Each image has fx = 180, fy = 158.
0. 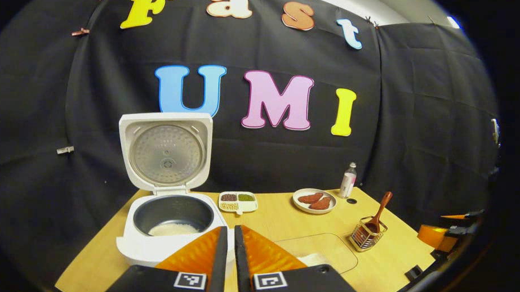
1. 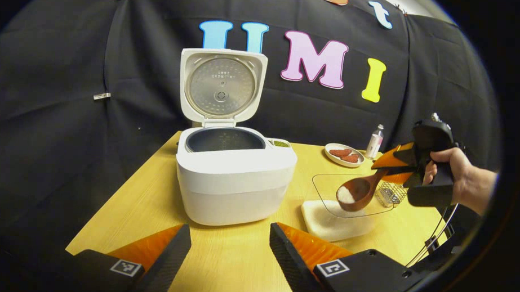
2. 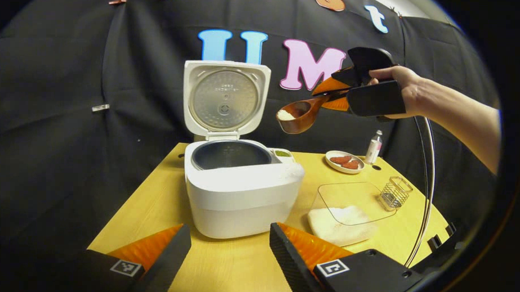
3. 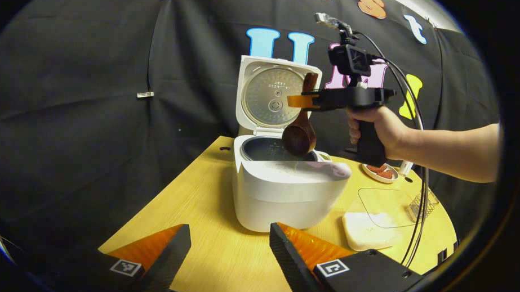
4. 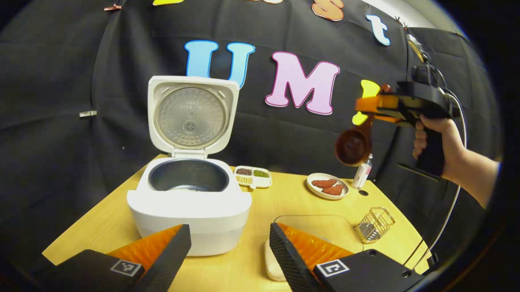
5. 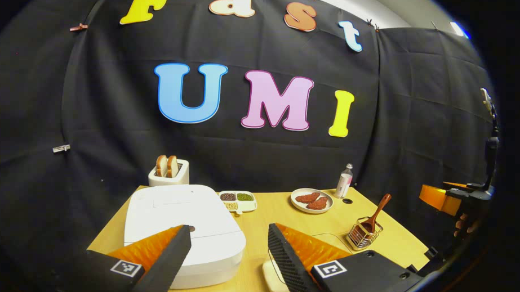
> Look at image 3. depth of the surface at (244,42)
750 millimetres, roughly.
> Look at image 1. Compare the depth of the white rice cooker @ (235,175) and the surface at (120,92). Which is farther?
The farther one is the surface at (120,92).
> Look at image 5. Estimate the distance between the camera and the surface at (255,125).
Estimated at 838 millimetres.
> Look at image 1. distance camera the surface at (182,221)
Looks like 346 millimetres.
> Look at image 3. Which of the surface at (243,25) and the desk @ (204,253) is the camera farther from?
The surface at (243,25) sits farther back.
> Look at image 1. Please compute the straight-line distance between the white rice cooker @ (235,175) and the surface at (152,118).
Around 764 millimetres.
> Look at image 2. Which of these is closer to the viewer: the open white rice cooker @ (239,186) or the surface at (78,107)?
Closer: the open white rice cooker @ (239,186)
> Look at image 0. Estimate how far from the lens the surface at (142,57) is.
Maybe 618 millimetres.
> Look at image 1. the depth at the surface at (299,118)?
919 millimetres.
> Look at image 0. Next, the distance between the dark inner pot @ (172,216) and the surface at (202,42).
~830 millimetres
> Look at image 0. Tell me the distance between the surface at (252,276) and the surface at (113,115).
923 millimetres
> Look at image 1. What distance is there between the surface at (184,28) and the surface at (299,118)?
About 789 millimetres apart.
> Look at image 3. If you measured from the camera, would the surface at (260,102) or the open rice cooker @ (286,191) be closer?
That's the open rice cooker @ (286,191).
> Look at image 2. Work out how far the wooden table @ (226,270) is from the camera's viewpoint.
The camera is 266 millimetres from the wooden table @ (226,270).
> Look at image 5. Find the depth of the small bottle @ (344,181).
Depth: 798 millimetres.
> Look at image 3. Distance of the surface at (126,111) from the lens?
About 640 millimetres from the camera.
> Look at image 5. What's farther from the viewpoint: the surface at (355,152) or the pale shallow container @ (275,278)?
It would be the surface at (355,152).
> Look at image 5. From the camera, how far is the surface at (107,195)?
662 millimetres.
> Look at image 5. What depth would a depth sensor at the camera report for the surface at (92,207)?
Approximately 581 millimetres.
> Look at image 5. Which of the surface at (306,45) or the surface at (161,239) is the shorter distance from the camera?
Going with the surface at (161,239).
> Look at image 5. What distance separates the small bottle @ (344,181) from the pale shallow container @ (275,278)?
It's about 620 millimetres.
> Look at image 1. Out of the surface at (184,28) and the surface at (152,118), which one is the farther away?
The surface at (152,118) is further away.
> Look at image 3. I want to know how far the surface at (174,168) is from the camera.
Looks like 968 millimetres.
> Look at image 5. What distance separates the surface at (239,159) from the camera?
Roughly 858 millimetres from the viewpoint.
